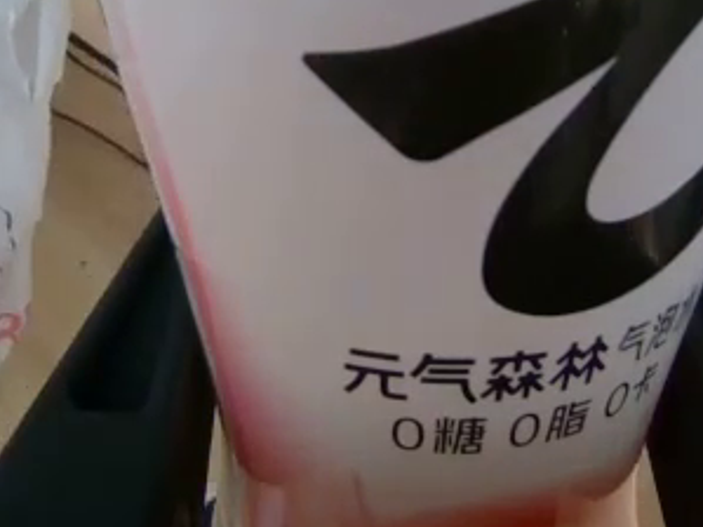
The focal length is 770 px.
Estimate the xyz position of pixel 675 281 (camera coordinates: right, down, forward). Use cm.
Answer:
(3.1, 0.2, 7.2)

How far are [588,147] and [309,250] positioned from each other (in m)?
0.024

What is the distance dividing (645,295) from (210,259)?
0.132ft

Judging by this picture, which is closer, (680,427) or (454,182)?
(454,182)

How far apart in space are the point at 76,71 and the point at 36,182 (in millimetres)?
217

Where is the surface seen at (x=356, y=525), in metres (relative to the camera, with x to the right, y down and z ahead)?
(0.001, 0.030, 0.090)

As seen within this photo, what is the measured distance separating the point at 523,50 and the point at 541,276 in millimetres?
21

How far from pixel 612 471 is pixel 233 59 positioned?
0.220ft

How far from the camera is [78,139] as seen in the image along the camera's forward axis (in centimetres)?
42.0

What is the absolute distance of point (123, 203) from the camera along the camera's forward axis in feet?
1.306

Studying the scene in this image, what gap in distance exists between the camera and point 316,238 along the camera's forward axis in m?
0.063

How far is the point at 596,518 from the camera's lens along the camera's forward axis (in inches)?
3.77

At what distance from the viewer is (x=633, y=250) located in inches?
2.62

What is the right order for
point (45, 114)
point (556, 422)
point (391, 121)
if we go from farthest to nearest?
point (45, 114), point (556, 422), point (391, 121)

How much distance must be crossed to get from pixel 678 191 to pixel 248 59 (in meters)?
0.037

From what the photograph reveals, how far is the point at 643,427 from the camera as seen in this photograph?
0.090m

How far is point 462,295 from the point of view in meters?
0.066

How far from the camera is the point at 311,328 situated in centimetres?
7.0

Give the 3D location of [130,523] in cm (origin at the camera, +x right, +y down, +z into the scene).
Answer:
(-1.9, 2.3, 6.9)

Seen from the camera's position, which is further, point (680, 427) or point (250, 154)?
point (680, 427)

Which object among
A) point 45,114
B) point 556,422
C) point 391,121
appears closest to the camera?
point 391,121

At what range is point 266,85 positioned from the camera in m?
0.055

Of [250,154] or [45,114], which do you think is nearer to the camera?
[250,154]
